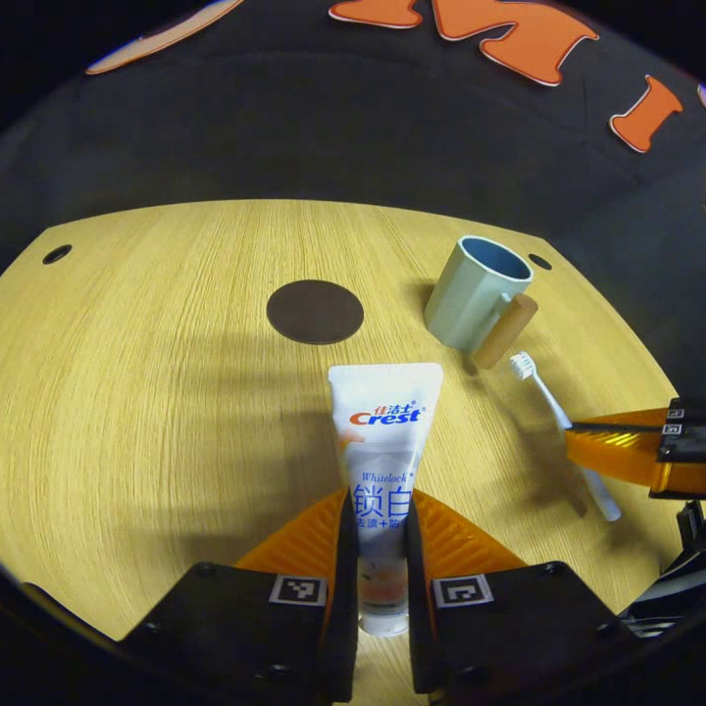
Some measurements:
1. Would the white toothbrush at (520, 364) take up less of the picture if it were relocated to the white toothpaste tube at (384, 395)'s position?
no
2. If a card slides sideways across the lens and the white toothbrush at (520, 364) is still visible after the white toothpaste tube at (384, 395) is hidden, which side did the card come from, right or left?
left
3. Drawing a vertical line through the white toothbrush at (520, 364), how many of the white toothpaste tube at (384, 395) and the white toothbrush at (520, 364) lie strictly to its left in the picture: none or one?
one
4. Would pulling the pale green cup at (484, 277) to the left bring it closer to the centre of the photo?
yes
